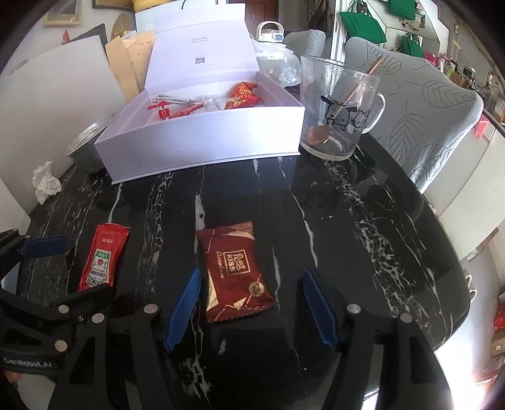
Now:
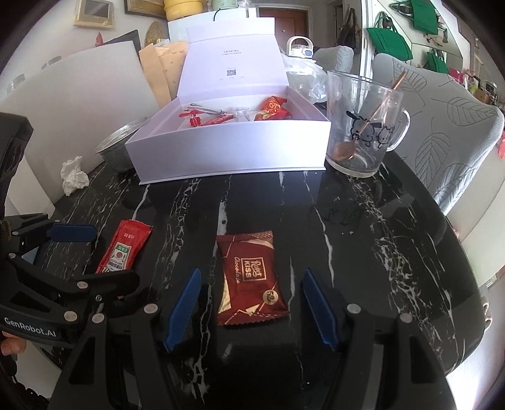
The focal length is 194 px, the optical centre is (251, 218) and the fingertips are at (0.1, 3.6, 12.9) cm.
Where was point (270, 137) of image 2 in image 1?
[242, 125]
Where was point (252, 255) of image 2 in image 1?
[233, 248]
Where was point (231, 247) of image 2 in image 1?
[212, 242]
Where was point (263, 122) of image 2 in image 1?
[234, 111]
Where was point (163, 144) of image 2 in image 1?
[133, 140]
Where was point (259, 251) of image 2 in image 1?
[240, 243]
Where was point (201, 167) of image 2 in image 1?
[174, 160]
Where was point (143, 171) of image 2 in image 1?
[115, 170]
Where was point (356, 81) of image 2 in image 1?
[331, 66]
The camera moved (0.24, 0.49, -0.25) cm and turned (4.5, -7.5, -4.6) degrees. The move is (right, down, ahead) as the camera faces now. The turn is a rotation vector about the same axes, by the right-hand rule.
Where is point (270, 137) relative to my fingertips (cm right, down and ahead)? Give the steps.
In image 1: (242, 125)
Lens distortion: small
Without the rotation = (242, 125) rotated by (-4.5, 7.5, 4.6) degrees = (274, 143)
Disparity in y = 143 - 137 = 6 px, too small to triangulate
Depth by eye: about 17.7 cm
Right of the camera: about 1.8 cm
Down from the camera: about -7.9 cm
Offset = (right, down, depth) - fingertips = (1.8, -7.9, 17.7) - (0.1, 3.6, 12.9) = (1.7, -11.5, 4.8) cm
Is that point where the fingertips would close? no
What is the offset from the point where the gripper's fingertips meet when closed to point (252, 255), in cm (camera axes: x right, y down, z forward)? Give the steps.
In image 1: (233, 248)
Lens distortion: small
Without the rotation = (233, 248) rotated by (-4.5, 7.5, 4.6) degrees = (255, 263)
Disparity in y = 263 - 255 = 8 px, too small to triangulate
Depth by eye: about 13.1 cm
Right of the camera = (x - centre x) * depth / focal length = (252 - 251) * 13.1 / 194 = 0.1 cm
Down from the camera = (y - centre y) * depth / focal length = (255 - 218) * 13.1 / 194 = 2.5 cm
Offset = (right, down, depth) - fingertips = (0.1, 2.5, 13.1) - (0.1, 3.6, 12.9) = (0.0, -1.1, 0.2) cm
Is that point where the fingertips would close? maybe
